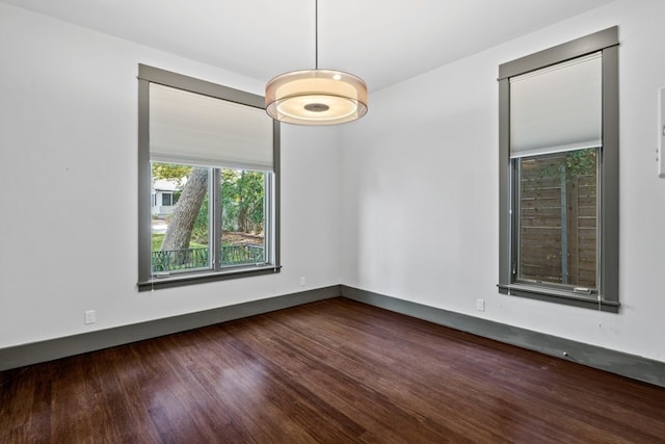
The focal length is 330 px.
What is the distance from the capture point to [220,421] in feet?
6.79

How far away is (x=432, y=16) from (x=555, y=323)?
3001mm

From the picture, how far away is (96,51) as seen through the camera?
10.3 ft

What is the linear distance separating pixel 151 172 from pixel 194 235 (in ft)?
2.88

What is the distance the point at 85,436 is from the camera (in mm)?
1940

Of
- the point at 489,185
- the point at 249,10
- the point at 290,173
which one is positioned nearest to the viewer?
the point at 249,10

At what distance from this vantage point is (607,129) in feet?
8.96

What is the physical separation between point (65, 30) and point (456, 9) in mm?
3502

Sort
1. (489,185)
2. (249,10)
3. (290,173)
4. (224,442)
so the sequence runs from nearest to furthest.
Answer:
1. (224,442)
2. (249,10)
3. (489,185)
4. (290,173)

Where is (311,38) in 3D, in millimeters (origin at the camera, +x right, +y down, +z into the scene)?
(-214, -1835, 3285)

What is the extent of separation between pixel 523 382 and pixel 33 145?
4.52 metres

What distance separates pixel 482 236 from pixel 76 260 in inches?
159

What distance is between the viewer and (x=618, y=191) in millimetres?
2688

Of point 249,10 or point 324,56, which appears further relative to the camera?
point 324,56

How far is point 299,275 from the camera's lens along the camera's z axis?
4754 millimetres

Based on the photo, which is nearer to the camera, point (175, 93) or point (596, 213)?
point (596, 213)

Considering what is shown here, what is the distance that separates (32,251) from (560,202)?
4.81m

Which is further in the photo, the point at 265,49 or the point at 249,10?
the point at 265,49

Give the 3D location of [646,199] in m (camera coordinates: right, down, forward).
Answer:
(2.46, -0.18, 2.56)

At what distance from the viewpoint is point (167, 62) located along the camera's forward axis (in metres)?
3.56

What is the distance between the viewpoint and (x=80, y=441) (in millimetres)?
1896

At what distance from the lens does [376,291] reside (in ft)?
15.3

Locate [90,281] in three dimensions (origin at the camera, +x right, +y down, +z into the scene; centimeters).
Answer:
(-230, 56, 312)
